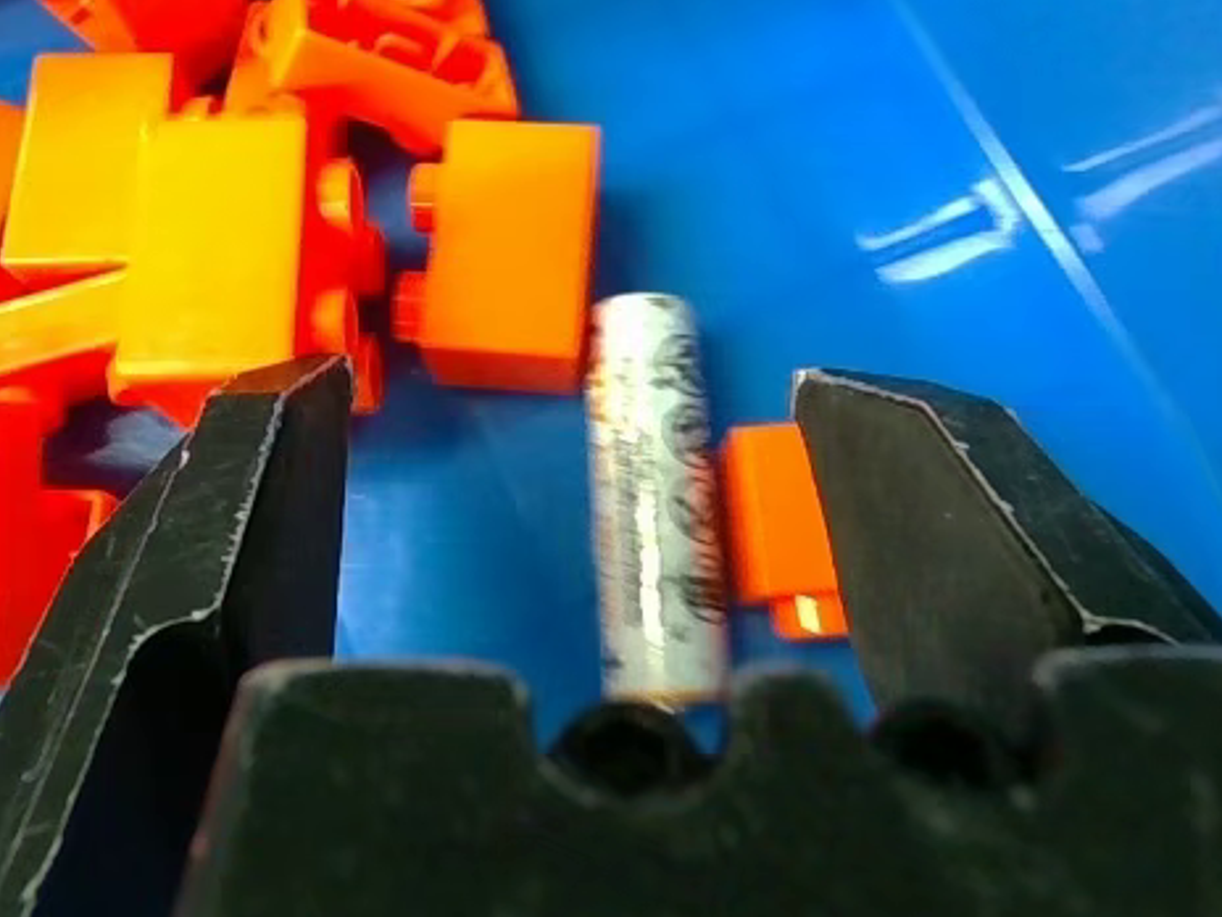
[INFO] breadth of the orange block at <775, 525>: 1 centimetre
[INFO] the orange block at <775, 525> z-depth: 11 centimetres
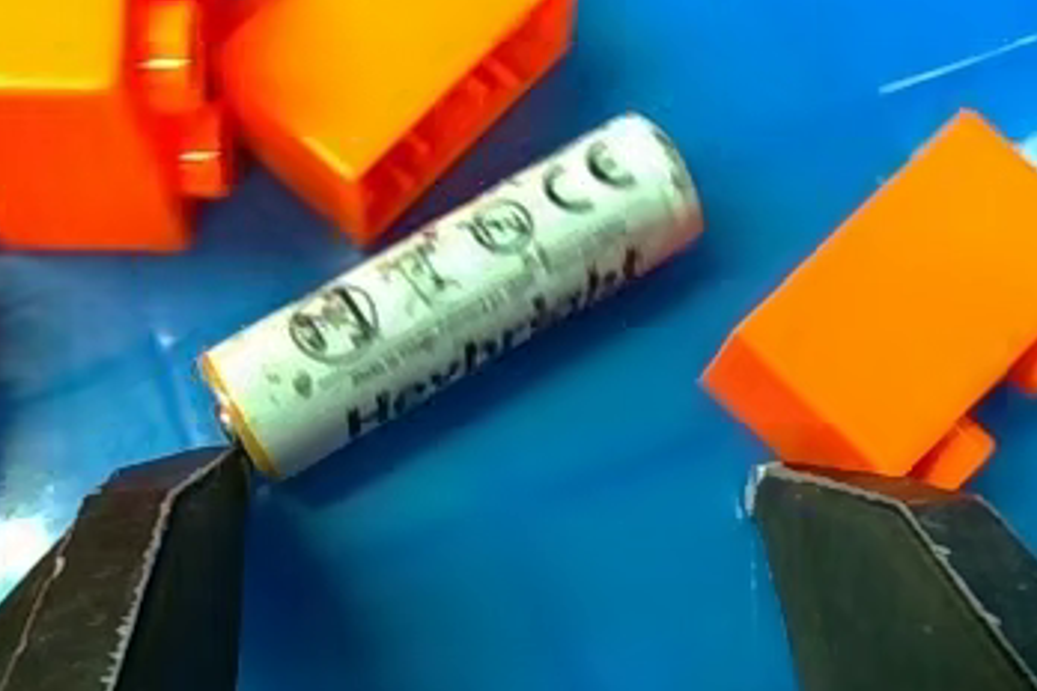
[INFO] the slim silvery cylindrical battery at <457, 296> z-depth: 10 centimetres
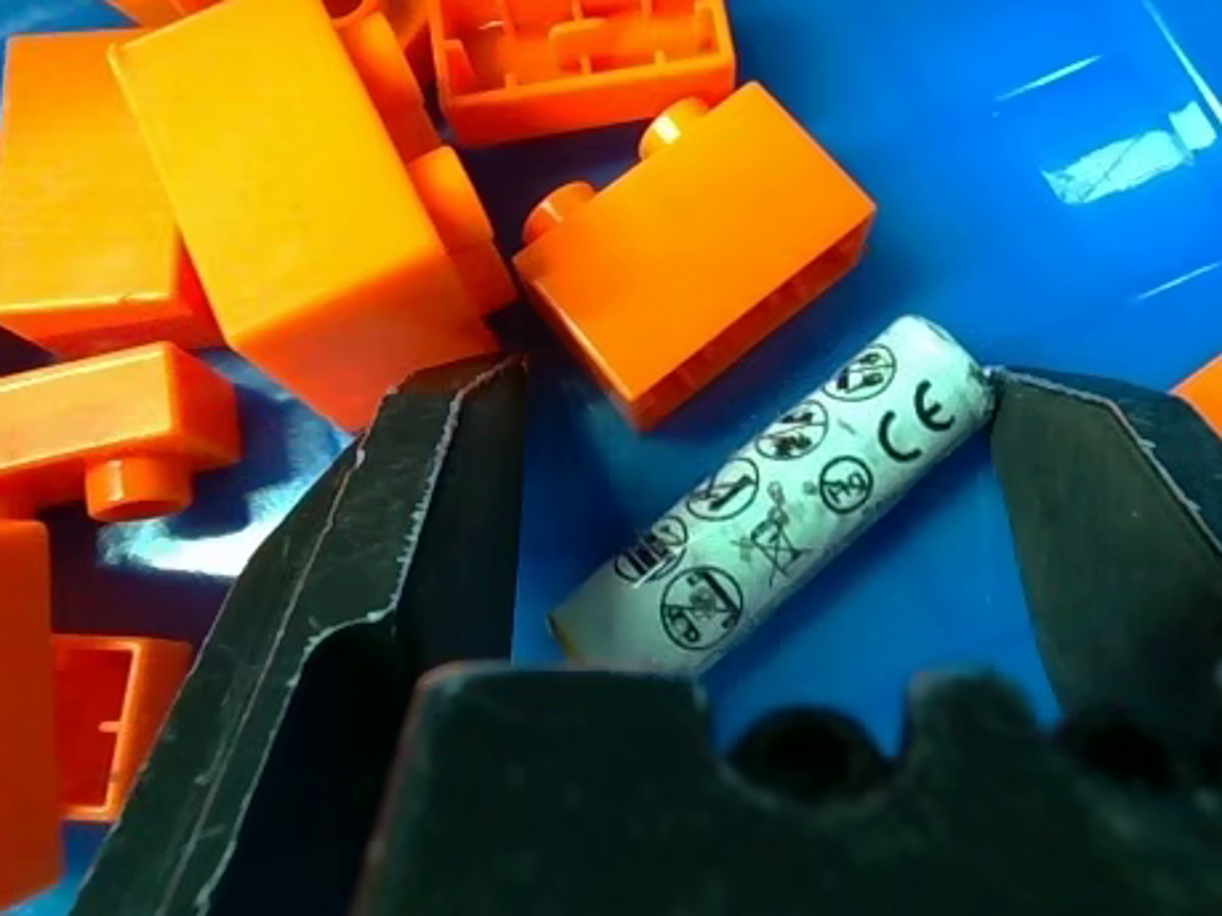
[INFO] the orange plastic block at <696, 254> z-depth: 10 centimetres
